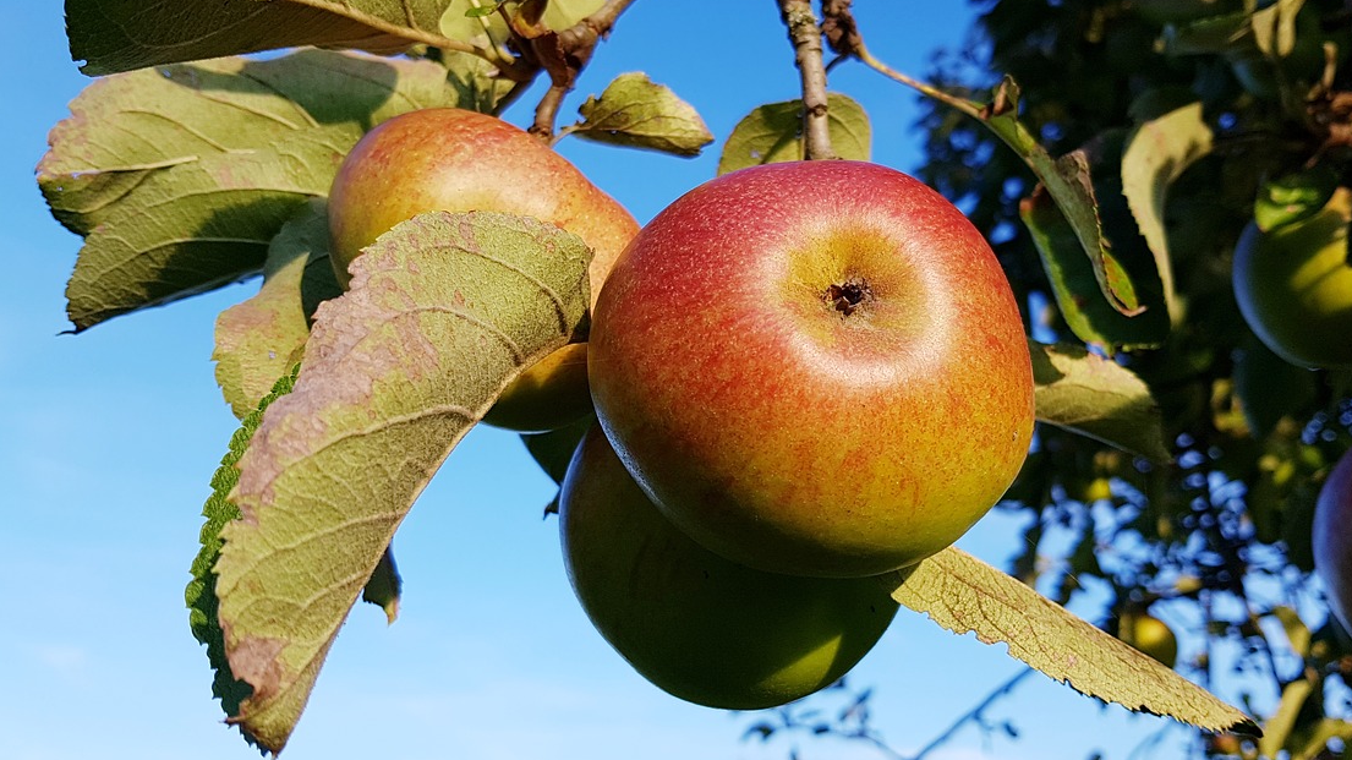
**With the gripper opened to 4 inches, will the ripe red apple @ (x=813, y=368) fit between the fingers?**
yep

**How far away from the viewer does the ripe red apple @ (x=813, y=368) sit? In inches, please. Digits only.**
11

